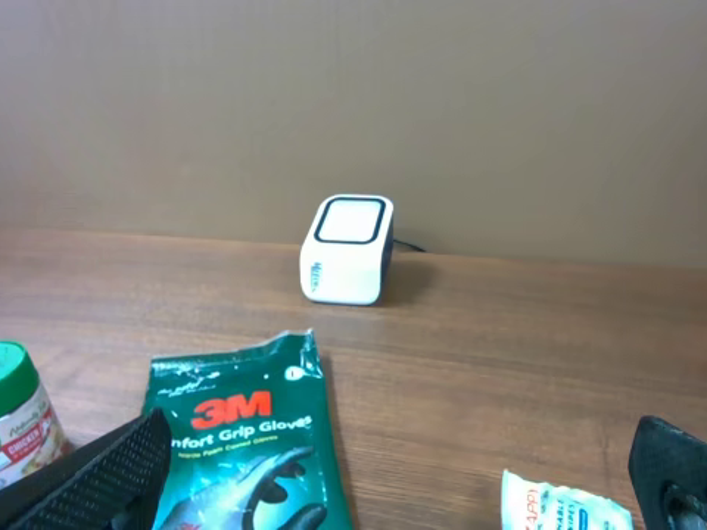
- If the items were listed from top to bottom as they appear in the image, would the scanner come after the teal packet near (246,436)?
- No.
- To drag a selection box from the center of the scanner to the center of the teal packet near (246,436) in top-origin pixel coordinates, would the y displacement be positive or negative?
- Positive.
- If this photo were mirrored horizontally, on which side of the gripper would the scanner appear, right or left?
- Right.
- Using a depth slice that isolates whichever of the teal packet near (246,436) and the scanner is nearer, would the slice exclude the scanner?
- Yes.
